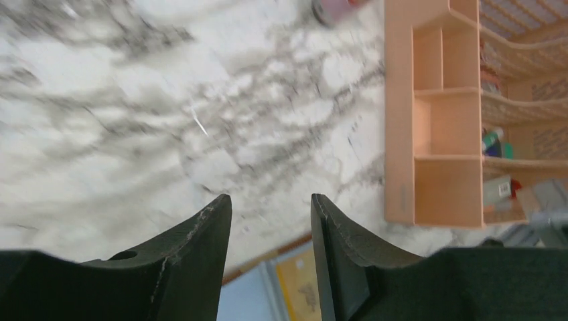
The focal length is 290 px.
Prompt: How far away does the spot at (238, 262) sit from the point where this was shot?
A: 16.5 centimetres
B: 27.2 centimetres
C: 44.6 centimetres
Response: B

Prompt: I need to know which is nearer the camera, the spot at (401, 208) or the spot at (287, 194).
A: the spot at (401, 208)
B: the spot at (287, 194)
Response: B

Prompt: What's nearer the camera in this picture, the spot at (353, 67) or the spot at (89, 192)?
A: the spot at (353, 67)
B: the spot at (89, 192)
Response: B

